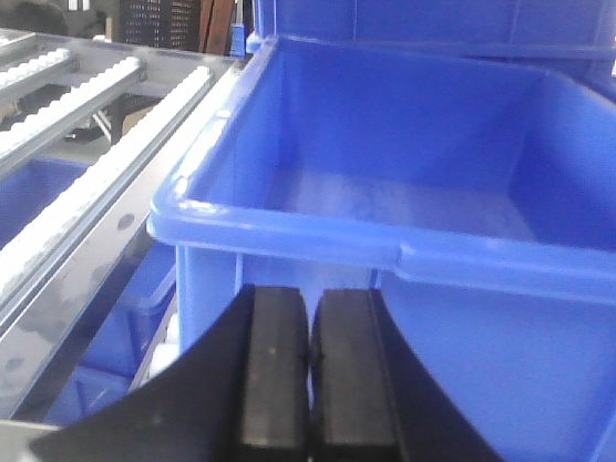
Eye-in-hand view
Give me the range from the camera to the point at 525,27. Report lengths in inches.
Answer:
24.7 inches
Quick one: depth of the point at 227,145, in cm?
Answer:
34.4 centimeters
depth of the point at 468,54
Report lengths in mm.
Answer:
642 millimeters
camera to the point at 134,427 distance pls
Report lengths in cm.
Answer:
6.9 centimeters
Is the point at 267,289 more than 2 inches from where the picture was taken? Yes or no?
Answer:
Yes
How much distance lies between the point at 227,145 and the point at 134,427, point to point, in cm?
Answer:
28.7 centimeters
